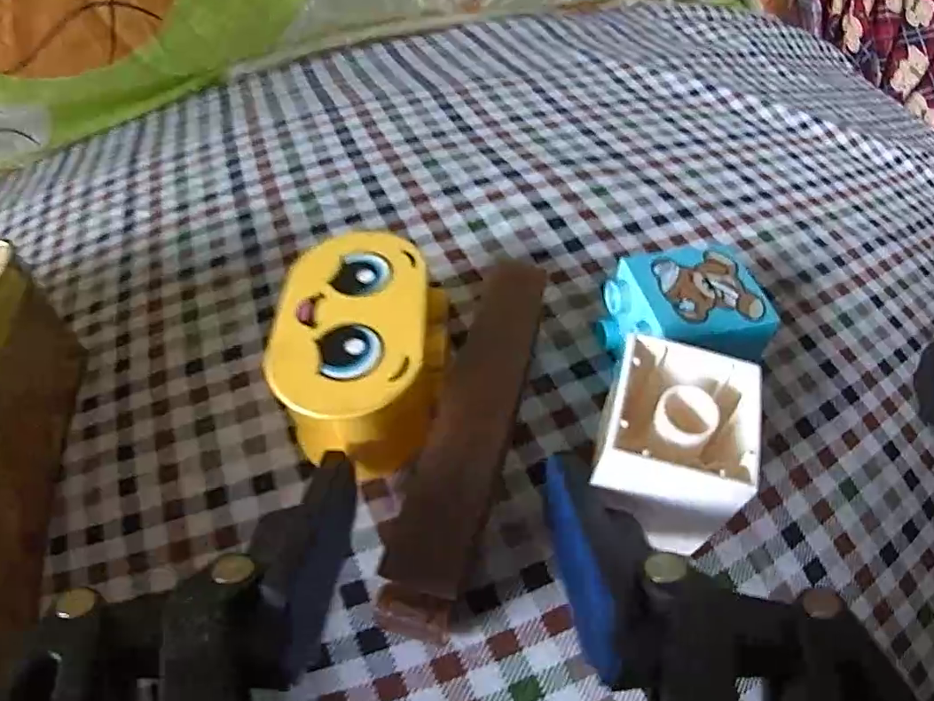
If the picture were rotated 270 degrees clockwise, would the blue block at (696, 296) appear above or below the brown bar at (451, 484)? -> Above.
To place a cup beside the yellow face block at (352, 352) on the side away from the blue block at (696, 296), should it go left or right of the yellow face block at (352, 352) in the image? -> Left.
